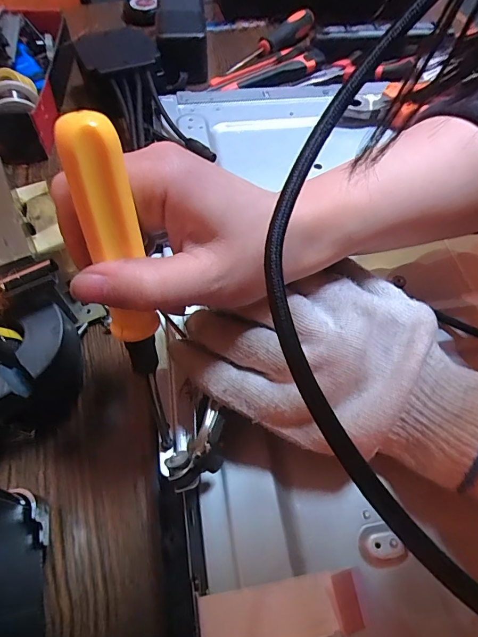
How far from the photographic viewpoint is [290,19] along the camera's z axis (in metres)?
0.48

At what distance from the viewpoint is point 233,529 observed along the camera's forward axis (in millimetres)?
204

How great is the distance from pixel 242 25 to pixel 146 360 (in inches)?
20.36

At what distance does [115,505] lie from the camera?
227 mm

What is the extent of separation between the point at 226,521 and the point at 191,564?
0.03m

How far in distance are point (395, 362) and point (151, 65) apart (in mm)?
358

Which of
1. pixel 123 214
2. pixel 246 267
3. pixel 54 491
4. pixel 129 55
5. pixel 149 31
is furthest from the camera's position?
pixel 149 31

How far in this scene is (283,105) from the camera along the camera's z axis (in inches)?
15.82

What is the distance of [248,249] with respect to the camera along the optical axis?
0.16 meters

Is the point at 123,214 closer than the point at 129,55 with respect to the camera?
Yes

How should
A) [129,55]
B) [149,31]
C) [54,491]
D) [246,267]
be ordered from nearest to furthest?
[246,267], [54,491], [129,55], [149,31]

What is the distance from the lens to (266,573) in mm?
193

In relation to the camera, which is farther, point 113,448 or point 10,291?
point 113,448

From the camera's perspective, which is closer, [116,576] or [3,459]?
[116,576]

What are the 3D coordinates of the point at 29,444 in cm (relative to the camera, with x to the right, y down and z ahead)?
(-12.3, 7.4, 23.9)

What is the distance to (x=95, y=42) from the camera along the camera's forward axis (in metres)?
0.38

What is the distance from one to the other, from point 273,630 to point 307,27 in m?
0.59

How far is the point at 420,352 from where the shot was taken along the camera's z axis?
0.19 meters

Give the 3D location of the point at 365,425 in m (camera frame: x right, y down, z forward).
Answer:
(0.060, 0.051, 0.192)

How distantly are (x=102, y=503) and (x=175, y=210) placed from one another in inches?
6.75

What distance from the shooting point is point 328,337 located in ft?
0.64

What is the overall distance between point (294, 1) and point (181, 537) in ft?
2.00

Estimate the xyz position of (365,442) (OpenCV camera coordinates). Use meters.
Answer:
(0.060, 0.059, 0.194)
